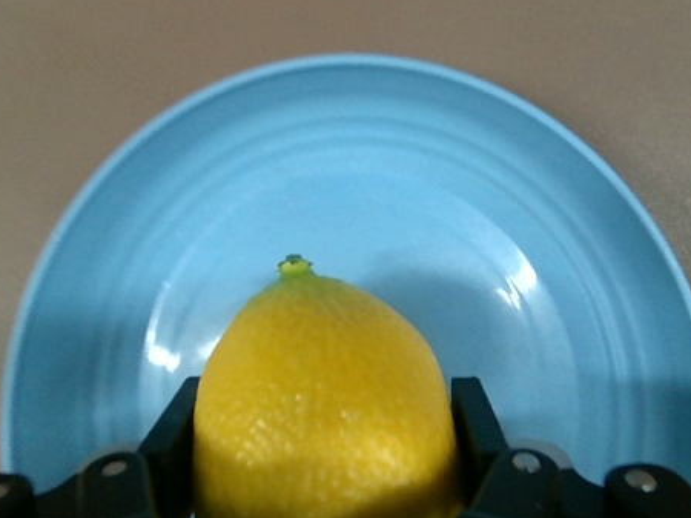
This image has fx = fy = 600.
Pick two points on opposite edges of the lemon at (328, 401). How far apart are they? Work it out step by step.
Real size ≈ 5.4 cm
Edge pixels: (197, 401), (447, 401)
Apparent size = 447 - 197 = 250 px
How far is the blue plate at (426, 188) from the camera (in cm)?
17.1
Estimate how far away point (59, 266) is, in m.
0.18
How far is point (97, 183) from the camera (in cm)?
18.4
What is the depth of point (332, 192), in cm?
18.9
